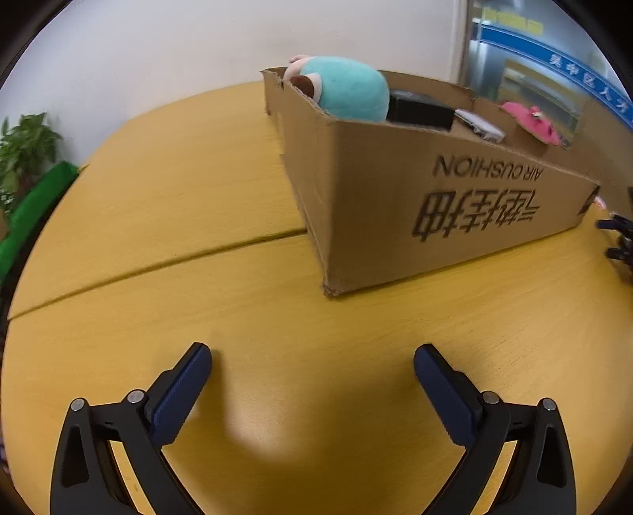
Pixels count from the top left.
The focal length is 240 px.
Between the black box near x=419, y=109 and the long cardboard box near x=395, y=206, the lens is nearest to the long cardboard box.
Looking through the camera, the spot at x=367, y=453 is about 81 mm away.
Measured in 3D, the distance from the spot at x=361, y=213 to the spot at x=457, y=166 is 45 mm.
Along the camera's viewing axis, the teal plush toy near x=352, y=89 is 164 mm out.
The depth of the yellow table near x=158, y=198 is 184 mm.
